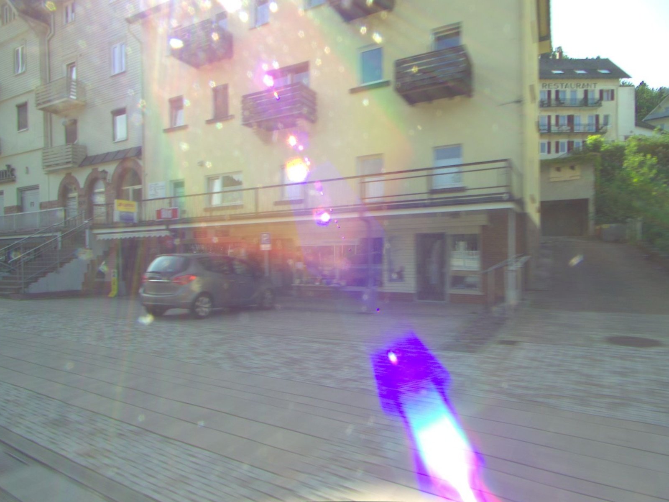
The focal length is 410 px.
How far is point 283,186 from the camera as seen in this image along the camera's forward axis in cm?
1665

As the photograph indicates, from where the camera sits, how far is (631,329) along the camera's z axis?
23.0 feet

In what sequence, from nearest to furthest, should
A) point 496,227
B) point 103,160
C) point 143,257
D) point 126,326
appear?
point 126,326 < point 496,227 < point 143,257 < point 103,160

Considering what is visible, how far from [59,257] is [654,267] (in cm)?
2225

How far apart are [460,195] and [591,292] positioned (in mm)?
4602

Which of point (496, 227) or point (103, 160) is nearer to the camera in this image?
point (496, 227)

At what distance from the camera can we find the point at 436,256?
13.9 metres

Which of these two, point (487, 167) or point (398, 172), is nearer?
point (398, 172)

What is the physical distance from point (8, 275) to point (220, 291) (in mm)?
14030

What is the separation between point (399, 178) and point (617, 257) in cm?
985

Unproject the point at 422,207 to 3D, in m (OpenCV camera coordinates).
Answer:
(2.37, -1.12, 10.96)

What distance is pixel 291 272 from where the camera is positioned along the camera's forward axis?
18013 millimetres

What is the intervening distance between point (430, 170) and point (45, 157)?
21.9 m

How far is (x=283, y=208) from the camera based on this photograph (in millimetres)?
16376

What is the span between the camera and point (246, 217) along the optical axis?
683 inches

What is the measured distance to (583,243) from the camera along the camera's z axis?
871 inches

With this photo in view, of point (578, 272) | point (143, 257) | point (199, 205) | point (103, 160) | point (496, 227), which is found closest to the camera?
point (496, 227)

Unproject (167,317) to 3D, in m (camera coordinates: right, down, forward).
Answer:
(-4.17, 1.61, 10.47)

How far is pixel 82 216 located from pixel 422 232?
18951 millimetres

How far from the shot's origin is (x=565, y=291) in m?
11.6

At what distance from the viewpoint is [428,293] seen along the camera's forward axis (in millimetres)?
13503

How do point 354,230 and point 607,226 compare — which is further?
point 607,226

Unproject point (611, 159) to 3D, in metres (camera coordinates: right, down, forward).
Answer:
(21.28, -6.74, 30.73)
